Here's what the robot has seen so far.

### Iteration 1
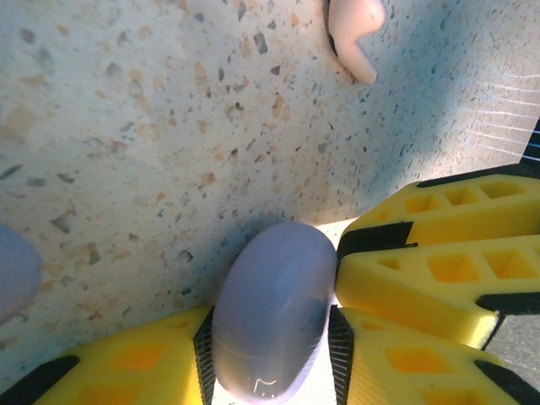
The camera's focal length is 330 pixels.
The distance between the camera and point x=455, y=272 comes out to 8.4 centimetres.
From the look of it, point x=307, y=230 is 8.6 centimetres from the camera.
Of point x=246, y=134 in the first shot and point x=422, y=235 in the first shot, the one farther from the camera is point x=422, y=235 in the first shot.

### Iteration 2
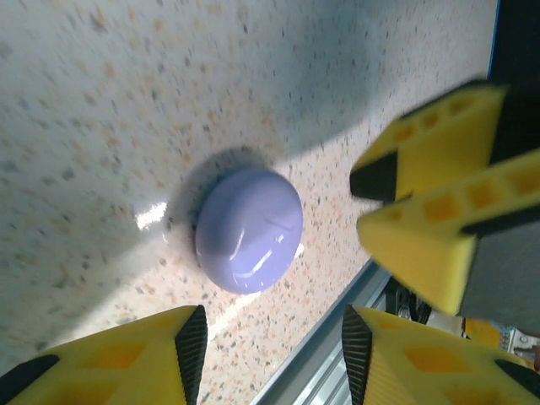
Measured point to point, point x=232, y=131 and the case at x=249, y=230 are 4.0 centimetres apart.
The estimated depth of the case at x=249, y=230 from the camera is 11.6 centimetres.
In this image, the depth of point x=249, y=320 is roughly 15.6 centimetres.

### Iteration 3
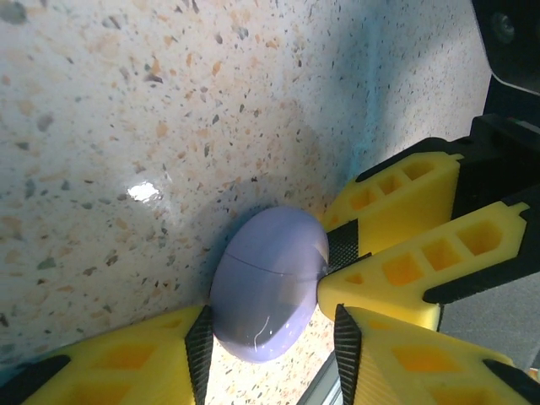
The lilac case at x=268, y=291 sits 9.1 centimetres from the camera.
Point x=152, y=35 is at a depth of 6.6 centimetres.

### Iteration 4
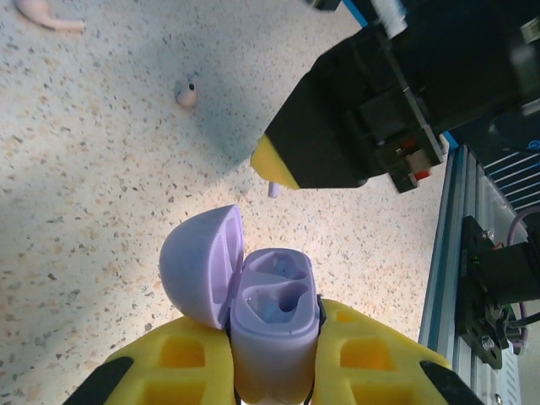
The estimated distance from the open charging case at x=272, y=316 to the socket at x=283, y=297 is 0.6 centimetres.
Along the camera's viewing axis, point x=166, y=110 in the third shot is 7.3 centimetres out.

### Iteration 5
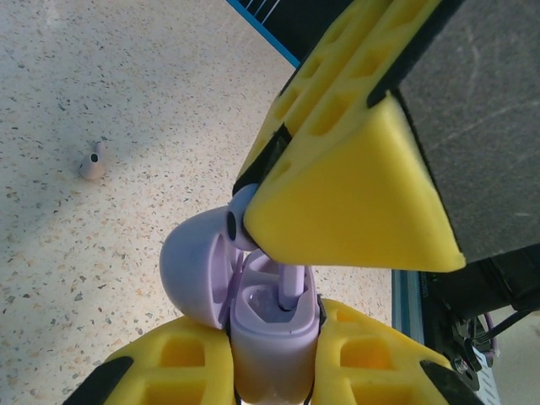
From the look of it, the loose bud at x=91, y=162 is 18.8 centimetres from the camera.

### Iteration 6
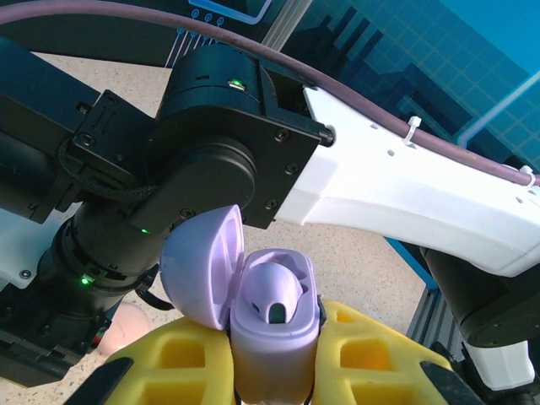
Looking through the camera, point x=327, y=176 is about 14.7 centimetres away.
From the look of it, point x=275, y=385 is 7.1 centimetres from the camera.
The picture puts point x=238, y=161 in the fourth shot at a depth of 23.9 centimetres.
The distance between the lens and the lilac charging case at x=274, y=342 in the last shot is 6.5 centimetres.
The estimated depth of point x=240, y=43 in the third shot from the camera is 8.5 centimetres.
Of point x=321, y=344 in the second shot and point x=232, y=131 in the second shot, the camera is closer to point x=232, y=131 in the second shot.
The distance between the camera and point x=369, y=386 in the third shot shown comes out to 6.6 centimetres.
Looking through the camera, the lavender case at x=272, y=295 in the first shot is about 7.1 centimetres away.
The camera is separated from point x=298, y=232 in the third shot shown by 9.9 centimetres.
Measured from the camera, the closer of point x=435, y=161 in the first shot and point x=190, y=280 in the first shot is point x=190, y=280 in the first shot.
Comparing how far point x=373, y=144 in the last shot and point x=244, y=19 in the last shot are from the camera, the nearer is point x=373, y=144 in the last shot.
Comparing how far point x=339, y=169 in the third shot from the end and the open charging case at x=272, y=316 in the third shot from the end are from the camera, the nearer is the open charging case at x=272, y=316 in the third shot from the end.
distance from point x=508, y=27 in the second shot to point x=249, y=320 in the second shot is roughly 57.5 centimetres
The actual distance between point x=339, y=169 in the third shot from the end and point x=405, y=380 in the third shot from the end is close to 11.6 centimetres.
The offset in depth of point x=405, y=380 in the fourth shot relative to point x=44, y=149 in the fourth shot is -10.4 centimetres.
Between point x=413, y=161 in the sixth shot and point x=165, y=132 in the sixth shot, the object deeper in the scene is point x=413, y=161 in the sixth shot.
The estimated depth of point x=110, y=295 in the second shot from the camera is 10.1 centimetres.
